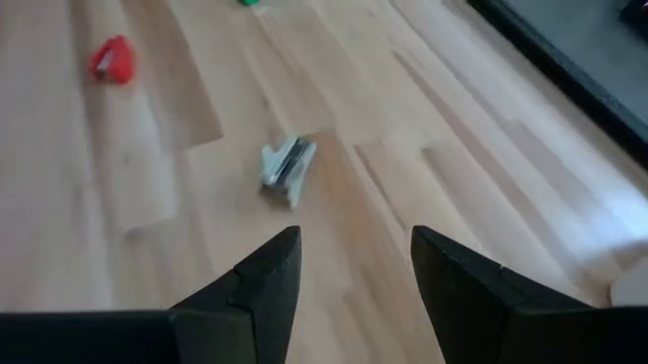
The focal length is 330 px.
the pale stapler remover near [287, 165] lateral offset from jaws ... 3.9 cm to the left.
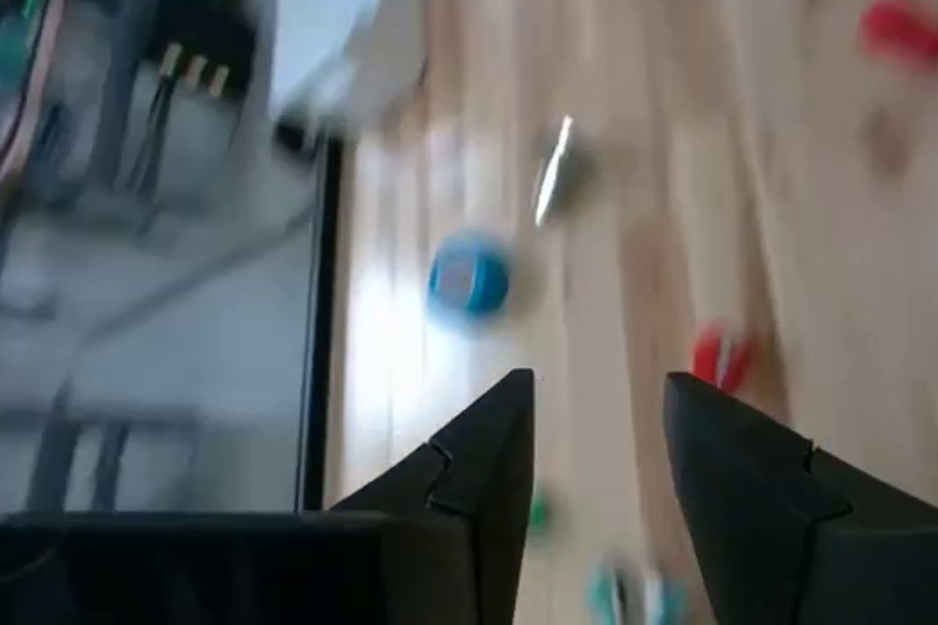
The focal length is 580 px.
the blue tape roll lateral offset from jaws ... 6.6 cm to the left.
